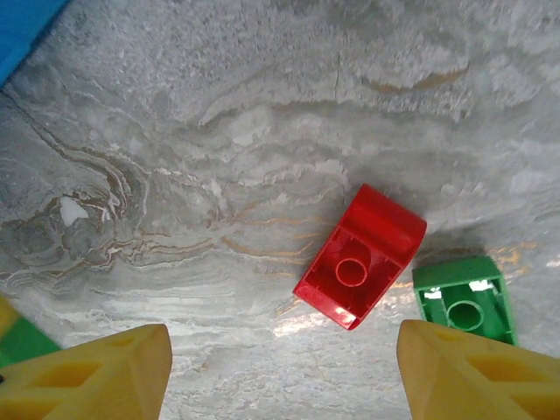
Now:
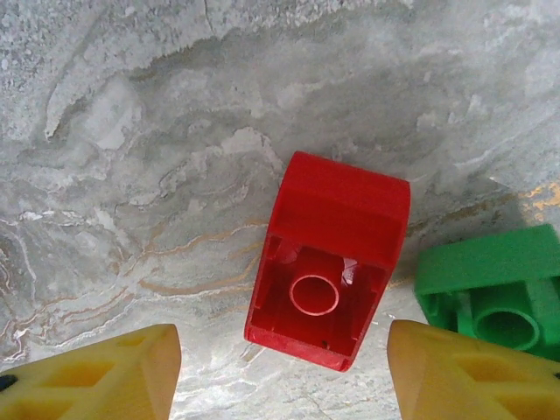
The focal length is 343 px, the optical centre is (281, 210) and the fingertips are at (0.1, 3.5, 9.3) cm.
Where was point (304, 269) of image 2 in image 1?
[350, 255]
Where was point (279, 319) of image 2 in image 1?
[322, 282]
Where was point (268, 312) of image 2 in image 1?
[316, 276]
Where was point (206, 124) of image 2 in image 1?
[310, 149]
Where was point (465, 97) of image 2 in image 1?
[474, 182]
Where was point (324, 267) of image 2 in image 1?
[363, 257]
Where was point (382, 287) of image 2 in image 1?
[395, 277]
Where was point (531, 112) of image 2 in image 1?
[510, 202]
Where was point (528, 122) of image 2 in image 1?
[507, 207]
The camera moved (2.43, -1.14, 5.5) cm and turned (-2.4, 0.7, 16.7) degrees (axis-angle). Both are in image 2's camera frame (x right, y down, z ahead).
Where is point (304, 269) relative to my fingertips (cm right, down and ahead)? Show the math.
In image 1: (350, 255)
Lens distortion: small
With the camera's turn undone = (350, 255) rotated by (2.4, -0.7, -16.7) degrees = (353, 220)
Parallax in x = 353 - 304 = 49 px
Pixels from centre = 353 - 281 = 72 px
Depth = (focal length * move right - pixels from centre * move ahead) / parallax = (343 * 2.43 - 72 * 5.5) / 49 = (833.49 - 396) / 49 = 437.49 / 49 = 8.9 cm
Right of the camera = (x - centre x) * depth / focal length = (304 - 281) * 8.9 / 343 = 0.6 cm
Down from the camera = (y - centre y) * depth / focal length = (269 - 210) * 8.9 / 343 = 1.5 cm
Offset = (right, down, depth) - fingertips = (0.6, 1.5, 8.9) - (0.1, 3.5, 9.3) = (0.5, -2.0, -0.4) cm
Between the fingers? no
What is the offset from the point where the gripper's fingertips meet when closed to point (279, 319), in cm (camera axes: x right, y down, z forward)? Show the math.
In image 1: (322, 282)
Lens distortion: small
With the camera's turn undone = (322, 282) rotated by (2.4, -0.7, -16.7) degrees = (334, 253)
Parallax in y = 253 - 319 = -66 px
Pixels from centre = 253 - 210 = 43 px
Depth = (focal length * move down - pixels from centre * move ahead) / parallax = (343 * (-1.14) - 43 * 5.5) / (-66) = (-391.02 - 236.5) / (-66) = -627.52 / (-66) = 9.5 cm
Right of the camera = (x - centre x) * depth / focal length = (279 - 281) * 9.5 / 343 = -0.1 cm
Down from the camera = (y - centre y) * depth / focal length = (319 - 210) * 9.5 / 343 = 3.0 cm
Offset = (right, down, depth) - fingertips = (-0.1, 3.0, 9.5) - (0.1, 3.5, 9.3) = (-0.2, -0.5, 0.2) cm
Between the fingers? yes
